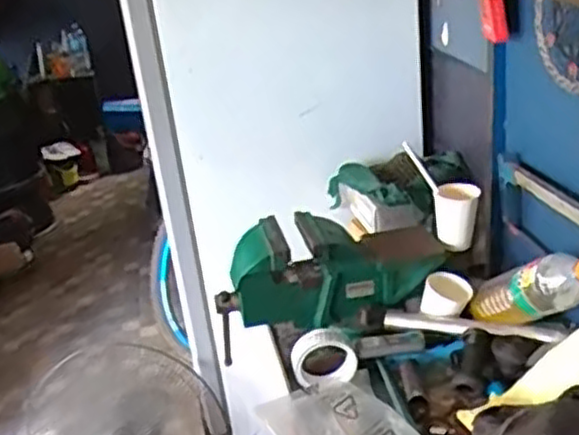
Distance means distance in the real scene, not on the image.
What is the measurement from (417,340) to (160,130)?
808 millimetres

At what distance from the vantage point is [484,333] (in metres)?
1.105

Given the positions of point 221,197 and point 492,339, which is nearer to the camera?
point 492,339

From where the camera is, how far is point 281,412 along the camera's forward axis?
40.27 inches

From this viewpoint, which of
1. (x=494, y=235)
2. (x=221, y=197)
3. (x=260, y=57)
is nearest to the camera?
(x=494, y=235)

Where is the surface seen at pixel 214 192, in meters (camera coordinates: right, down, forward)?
(-0.175, -0.058, 1.749)

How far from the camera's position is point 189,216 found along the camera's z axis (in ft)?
5.870

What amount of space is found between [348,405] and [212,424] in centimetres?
100.3

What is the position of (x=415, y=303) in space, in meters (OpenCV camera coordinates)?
(0.205, 0.140, 1.213)

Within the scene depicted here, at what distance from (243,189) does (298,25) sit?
1.305ft

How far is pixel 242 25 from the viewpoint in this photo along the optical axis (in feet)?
4.972

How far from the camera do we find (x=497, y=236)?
4.188ft

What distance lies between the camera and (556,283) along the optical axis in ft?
3.315

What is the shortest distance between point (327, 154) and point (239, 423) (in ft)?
2.457

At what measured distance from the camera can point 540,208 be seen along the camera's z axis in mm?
1164

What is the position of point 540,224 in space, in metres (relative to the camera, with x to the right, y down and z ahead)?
(0.395, 0.011, 1.176)

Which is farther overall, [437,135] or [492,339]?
[437,135]

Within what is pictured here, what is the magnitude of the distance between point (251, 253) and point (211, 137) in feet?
1.919

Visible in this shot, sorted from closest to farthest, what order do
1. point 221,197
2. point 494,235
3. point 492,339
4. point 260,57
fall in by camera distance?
1. point 492,339
2. point 494,235
3. point 260,57
4. point 221,197

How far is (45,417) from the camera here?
8.534 ft

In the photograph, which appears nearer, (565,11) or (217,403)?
(565,11)

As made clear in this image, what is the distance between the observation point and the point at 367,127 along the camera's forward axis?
168.1 centimetres

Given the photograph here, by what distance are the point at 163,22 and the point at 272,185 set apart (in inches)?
17.94
